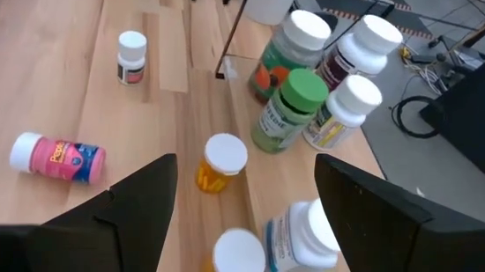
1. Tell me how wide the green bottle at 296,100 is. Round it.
About 2in across.
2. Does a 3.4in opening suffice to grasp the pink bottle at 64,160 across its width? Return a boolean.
True
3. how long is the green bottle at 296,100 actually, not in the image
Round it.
About 4in, I think.
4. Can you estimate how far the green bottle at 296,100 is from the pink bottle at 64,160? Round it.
Around 9in, point to point.
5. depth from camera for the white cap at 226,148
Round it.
12in from the camera.
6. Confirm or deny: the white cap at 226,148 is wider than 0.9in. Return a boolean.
True
